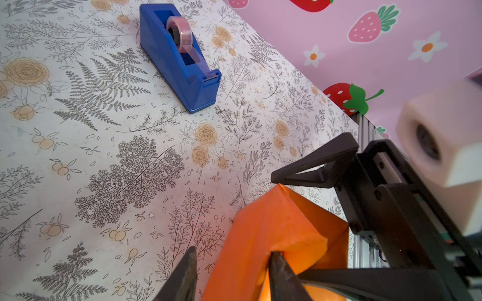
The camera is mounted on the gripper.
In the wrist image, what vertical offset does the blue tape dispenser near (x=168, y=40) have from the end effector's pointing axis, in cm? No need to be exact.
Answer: Up 12cm.
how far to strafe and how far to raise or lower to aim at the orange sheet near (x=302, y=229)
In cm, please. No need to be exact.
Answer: Right 4cm, up 0cm.
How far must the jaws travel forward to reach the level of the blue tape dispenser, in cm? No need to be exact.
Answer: 23cm.
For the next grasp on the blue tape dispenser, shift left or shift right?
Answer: Left.
